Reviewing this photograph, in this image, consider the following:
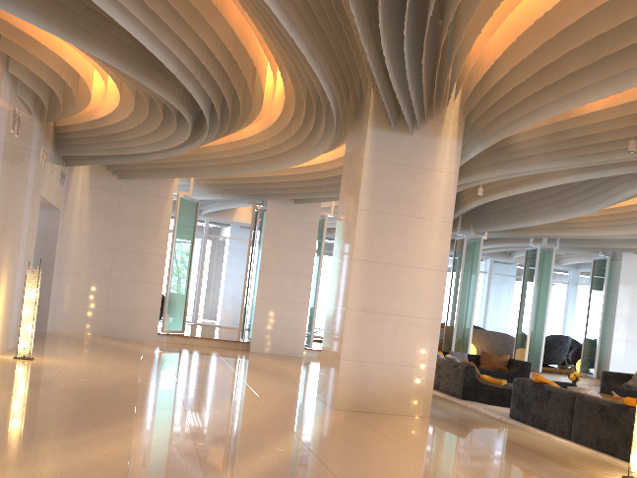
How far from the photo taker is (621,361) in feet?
71.7

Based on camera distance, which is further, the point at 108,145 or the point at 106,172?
the point at 106,172

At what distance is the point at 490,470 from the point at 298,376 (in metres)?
7.64

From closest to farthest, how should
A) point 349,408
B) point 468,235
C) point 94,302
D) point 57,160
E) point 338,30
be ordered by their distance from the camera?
point 338,30
point 349,408
point 57,160
point 94,302
point 468,235

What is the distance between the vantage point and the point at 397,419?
10.4m

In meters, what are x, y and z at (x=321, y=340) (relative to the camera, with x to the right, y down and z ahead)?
(0.08, 2.93, 25.17)

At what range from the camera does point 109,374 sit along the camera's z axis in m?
12.0

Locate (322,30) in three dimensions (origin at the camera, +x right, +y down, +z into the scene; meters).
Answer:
(0.05, -1.93, 8.33)

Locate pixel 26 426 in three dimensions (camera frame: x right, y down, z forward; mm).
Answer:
(-2390, 1538, 7265)

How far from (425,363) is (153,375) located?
156 inches

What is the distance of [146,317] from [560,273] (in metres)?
15.8

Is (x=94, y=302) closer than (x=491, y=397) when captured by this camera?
No

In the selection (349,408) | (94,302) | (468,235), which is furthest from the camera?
(468,235)

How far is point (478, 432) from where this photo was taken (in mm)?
9984

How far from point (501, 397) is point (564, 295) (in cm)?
1759

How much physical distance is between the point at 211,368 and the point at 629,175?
7.38 meters

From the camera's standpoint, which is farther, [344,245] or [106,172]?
[106,172]

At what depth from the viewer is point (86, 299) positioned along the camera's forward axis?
19.8 metres

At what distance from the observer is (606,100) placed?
1006 centimetres

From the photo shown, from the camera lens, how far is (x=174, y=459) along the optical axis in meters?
6.48

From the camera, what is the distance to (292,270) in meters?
20.4

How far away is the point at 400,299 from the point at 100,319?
10718 mm

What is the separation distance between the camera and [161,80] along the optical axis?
34.8 ft
